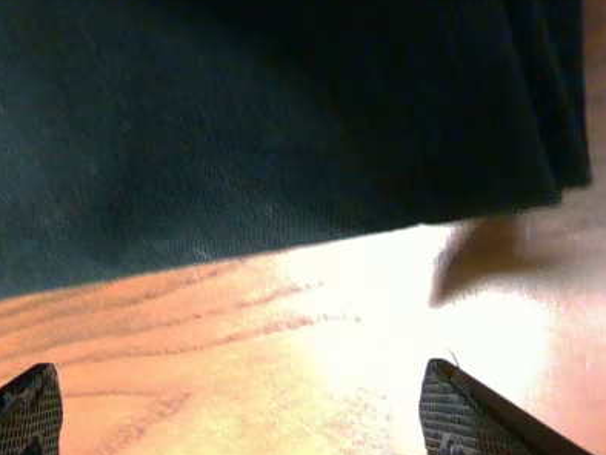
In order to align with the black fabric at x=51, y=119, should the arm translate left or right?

That's left.

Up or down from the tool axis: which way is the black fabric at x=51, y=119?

You'd move up.

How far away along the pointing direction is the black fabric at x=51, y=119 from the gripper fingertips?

38mm ahead.

